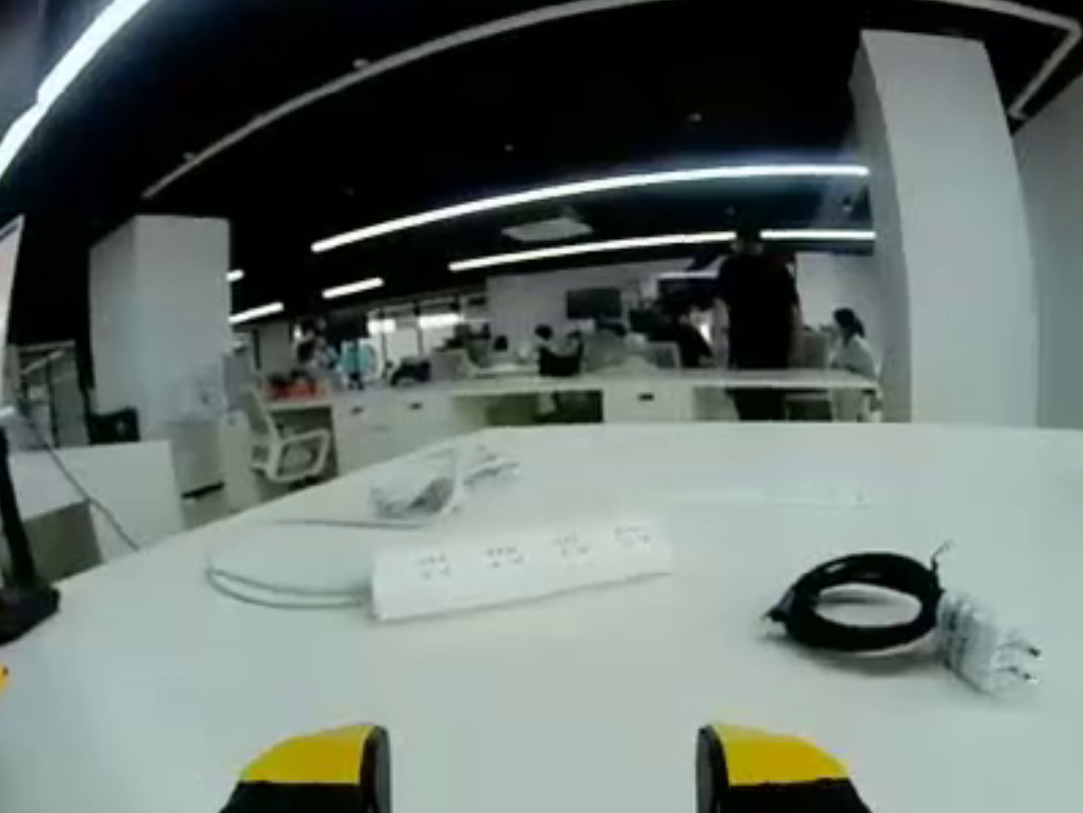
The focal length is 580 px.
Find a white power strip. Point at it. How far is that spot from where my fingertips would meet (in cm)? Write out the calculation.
Where the fingertips would meet: at (596, 720), depth ~ 12.8 cm
White power strip: at (459, 574), depth ~ 36.1 cm
Ahead = object depth - fingertip depth = 36.1 - 12.8 = 23.3 cm
Right of the fingertips ~ -6.8 cm
Down from the fingertips ~ 0.1 cm
Total distance = sqrt(ahead**2 + right**2 + down**2) = sqrt(23.3**2 + (-6.8)**2 + 0.1**2) = 24.3 cm
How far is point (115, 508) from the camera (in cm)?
164.8
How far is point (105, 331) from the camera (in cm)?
380.8
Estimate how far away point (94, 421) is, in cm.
374.2
